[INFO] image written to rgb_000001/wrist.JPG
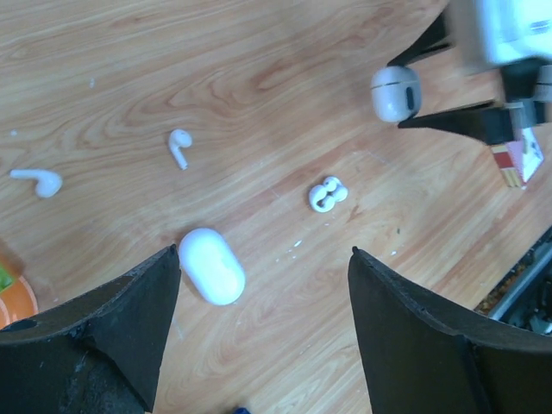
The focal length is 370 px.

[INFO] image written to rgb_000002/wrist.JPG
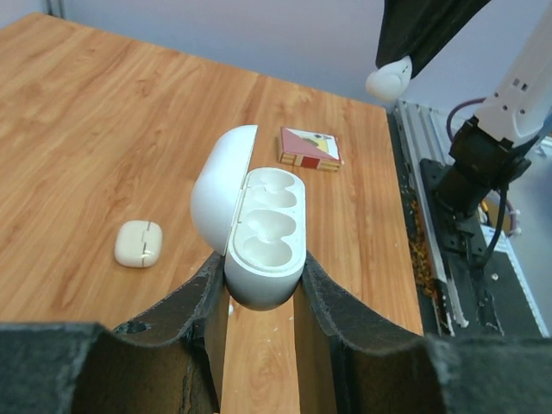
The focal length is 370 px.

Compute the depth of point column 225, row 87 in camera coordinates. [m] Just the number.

0.667

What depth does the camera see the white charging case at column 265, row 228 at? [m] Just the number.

0.123

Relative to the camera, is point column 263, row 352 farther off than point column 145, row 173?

No.

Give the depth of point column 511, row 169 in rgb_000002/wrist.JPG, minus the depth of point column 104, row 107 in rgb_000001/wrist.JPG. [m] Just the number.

0.189

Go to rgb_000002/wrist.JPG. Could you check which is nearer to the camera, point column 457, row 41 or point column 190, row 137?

point column 190, row 137

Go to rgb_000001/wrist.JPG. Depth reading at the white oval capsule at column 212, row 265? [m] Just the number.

0.292

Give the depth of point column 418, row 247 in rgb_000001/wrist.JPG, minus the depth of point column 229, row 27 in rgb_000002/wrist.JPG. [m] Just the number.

-0.298

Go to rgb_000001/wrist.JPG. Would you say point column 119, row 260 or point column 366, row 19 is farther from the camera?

point column 366, row 19

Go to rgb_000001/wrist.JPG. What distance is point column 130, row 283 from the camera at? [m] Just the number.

0.101

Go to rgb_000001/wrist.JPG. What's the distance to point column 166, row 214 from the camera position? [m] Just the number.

0.299

